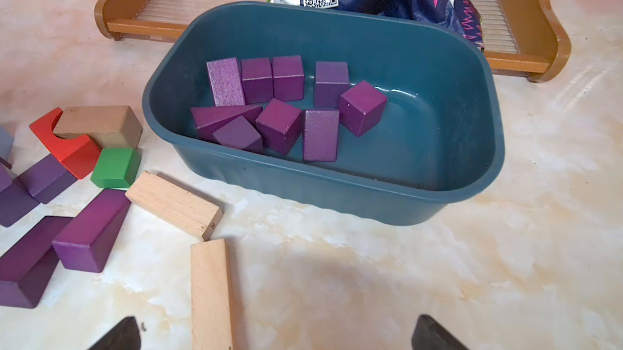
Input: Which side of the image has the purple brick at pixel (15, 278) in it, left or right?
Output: Left.
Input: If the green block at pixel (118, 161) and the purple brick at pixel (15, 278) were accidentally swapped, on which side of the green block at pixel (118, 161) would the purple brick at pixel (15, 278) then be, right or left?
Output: Right.
